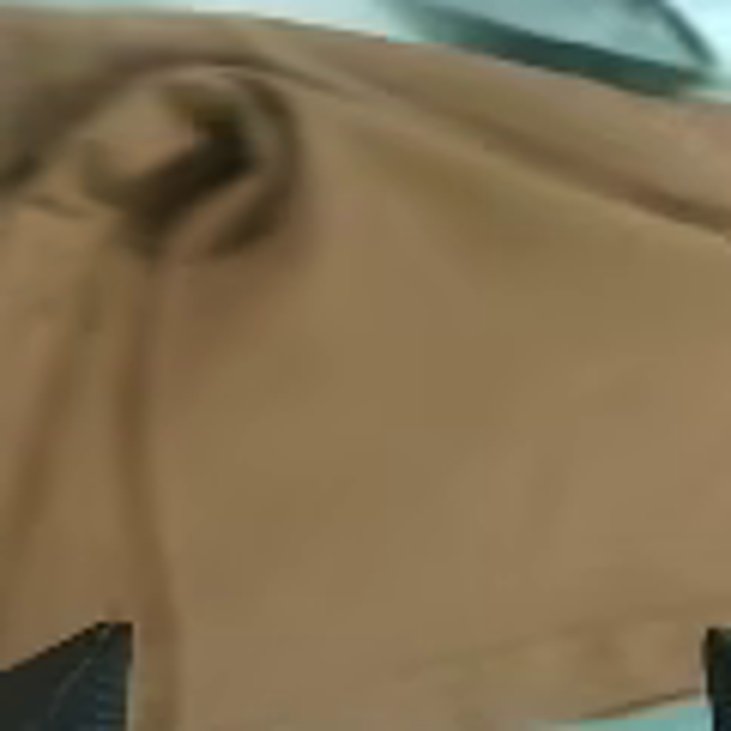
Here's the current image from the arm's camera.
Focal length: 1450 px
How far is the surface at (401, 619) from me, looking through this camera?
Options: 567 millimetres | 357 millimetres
357 millimetres
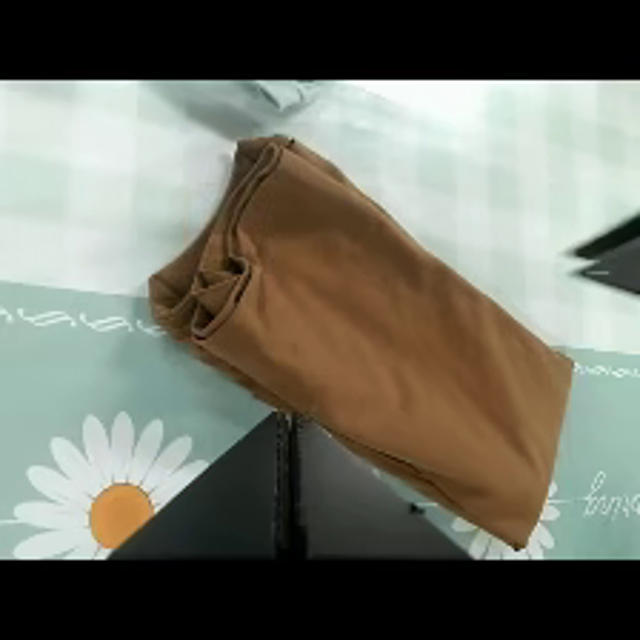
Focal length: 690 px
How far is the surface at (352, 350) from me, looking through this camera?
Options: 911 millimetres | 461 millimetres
461 millimetres
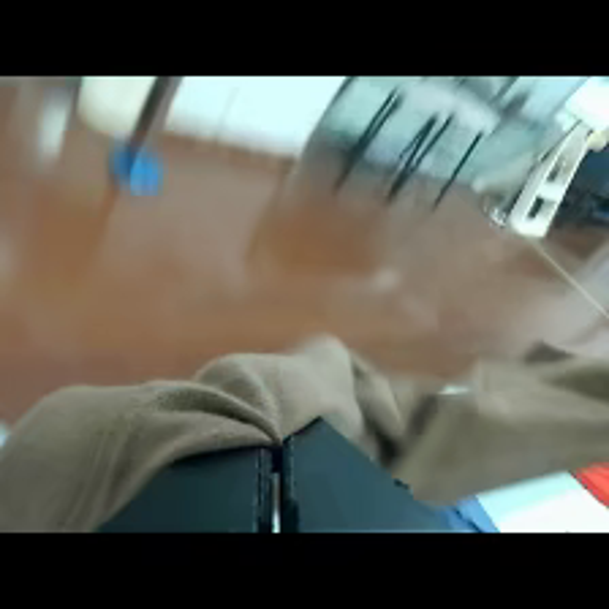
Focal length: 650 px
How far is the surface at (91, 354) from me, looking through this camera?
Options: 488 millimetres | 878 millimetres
878 millimetres
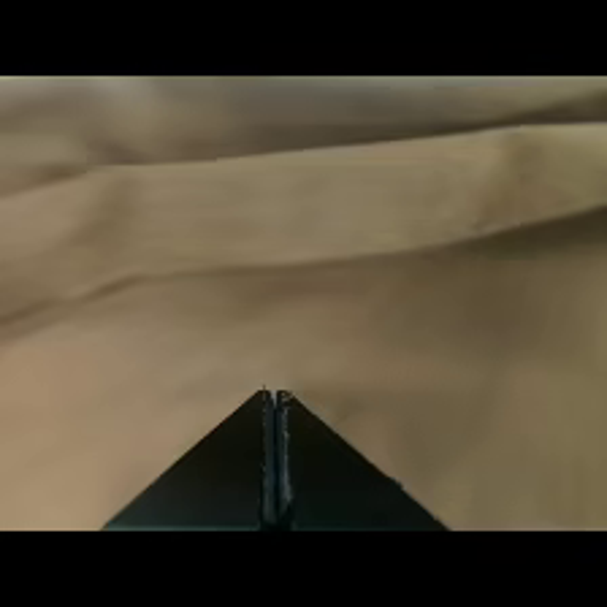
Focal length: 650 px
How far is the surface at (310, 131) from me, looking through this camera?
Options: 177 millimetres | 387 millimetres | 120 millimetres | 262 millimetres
262 millimetres
